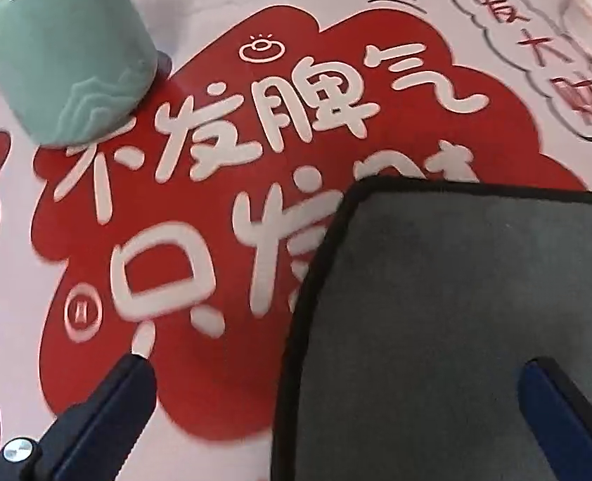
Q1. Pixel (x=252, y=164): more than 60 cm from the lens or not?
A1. No

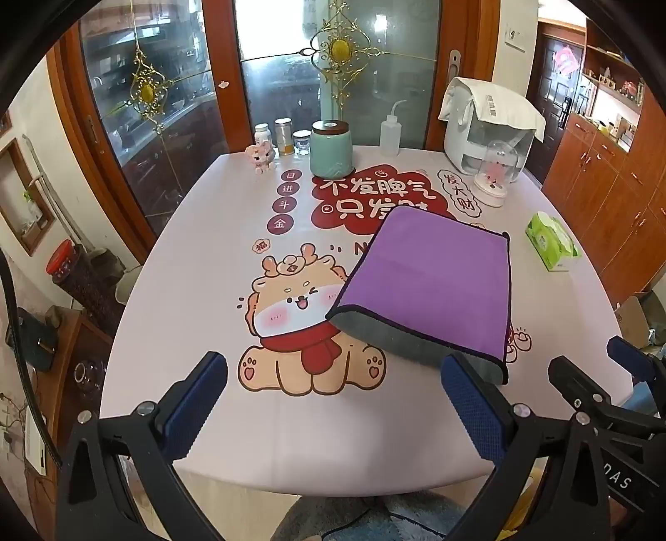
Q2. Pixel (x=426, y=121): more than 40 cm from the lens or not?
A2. Yes

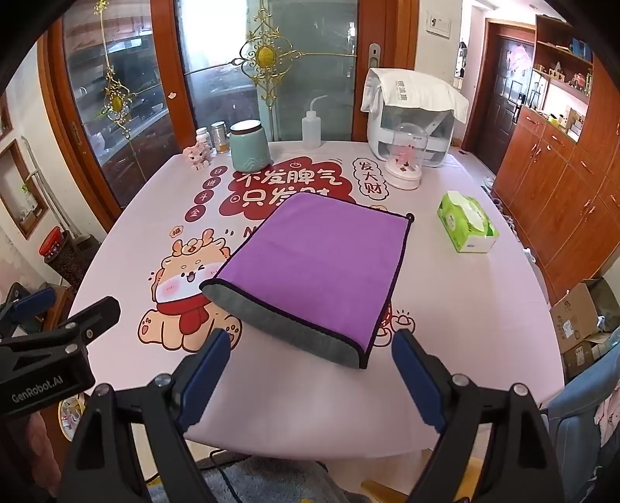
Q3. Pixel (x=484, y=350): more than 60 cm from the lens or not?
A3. No

